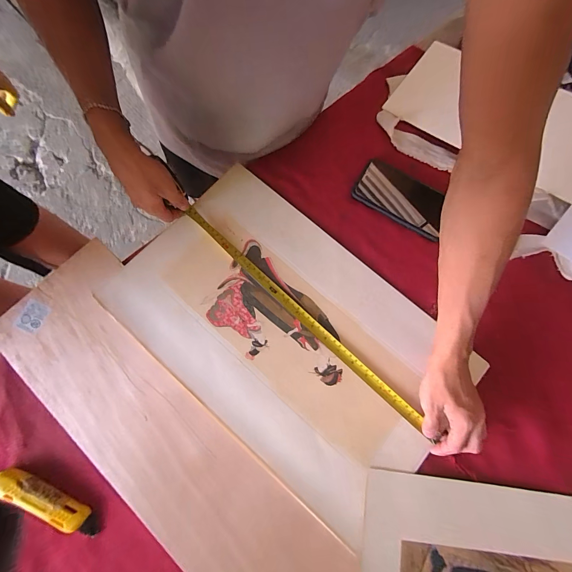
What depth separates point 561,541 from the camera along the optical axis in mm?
367

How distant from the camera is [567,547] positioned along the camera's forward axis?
0.364 meters

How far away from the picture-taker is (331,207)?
47.9 centimetres

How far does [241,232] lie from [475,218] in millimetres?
312

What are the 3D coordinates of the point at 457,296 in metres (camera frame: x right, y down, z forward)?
(0.198, 0.012, 0.335)

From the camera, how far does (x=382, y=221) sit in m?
0.474

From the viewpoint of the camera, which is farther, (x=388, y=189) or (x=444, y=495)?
(x=388, y=189)

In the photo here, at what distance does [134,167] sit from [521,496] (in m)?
0.646

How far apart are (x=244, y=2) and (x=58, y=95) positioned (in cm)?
187.8

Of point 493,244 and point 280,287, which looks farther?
point 280,287

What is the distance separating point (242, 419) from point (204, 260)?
0.235 metres

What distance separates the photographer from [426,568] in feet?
1.198

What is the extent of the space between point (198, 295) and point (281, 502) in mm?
299

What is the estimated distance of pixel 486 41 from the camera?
0.179 metres

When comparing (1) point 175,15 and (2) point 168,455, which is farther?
(2) point 168,455

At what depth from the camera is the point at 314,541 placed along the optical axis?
0.369m

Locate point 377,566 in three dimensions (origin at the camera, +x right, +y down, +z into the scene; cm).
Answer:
(11.3, 34.7, 36.1)

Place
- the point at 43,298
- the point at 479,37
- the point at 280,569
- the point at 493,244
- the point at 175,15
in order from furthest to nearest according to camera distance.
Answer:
1. the point at 43,298
2. the point at 280,569
3. the point at 493,244
4. the point at 175,15
5. the point at 479,37

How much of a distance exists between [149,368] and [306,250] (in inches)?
11.34

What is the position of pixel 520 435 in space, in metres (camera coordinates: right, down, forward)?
(0.323, 0.206, 0.401)

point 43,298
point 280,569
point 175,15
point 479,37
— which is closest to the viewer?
point 479,37

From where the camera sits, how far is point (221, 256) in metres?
0.446

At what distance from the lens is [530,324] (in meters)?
0.461
